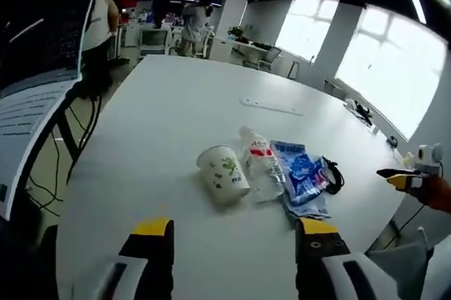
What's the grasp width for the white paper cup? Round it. The white paper cup has a width of 0.06 m.
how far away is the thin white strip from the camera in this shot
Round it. Along the camera's viewing axis, the thin white strip is 0.62 m out.
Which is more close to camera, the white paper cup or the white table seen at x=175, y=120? Of the white paper cup and the white table, nearest the camera position is the white paper cup.
